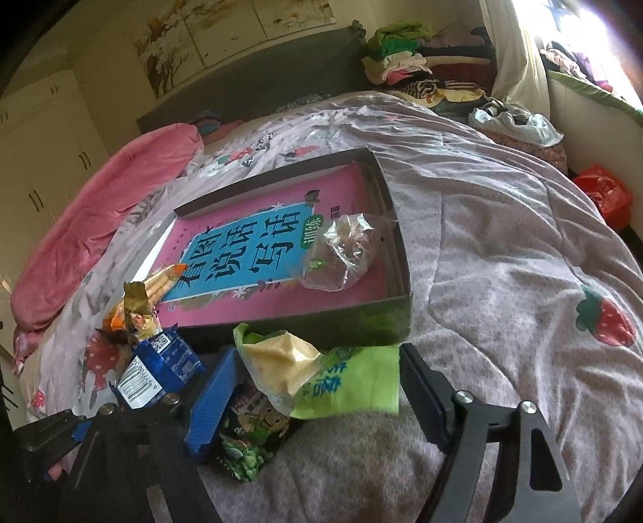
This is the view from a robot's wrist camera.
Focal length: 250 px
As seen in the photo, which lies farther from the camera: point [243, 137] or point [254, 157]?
point [243, 137]
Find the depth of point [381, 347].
approx. 12.3 centimetres
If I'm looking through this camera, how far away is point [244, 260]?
approx. 21.7 centimetres
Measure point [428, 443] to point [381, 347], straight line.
approx. 5.6 centimetres
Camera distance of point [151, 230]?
approx. 33.2 centimetres
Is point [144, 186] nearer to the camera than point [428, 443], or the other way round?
point [428, 443]
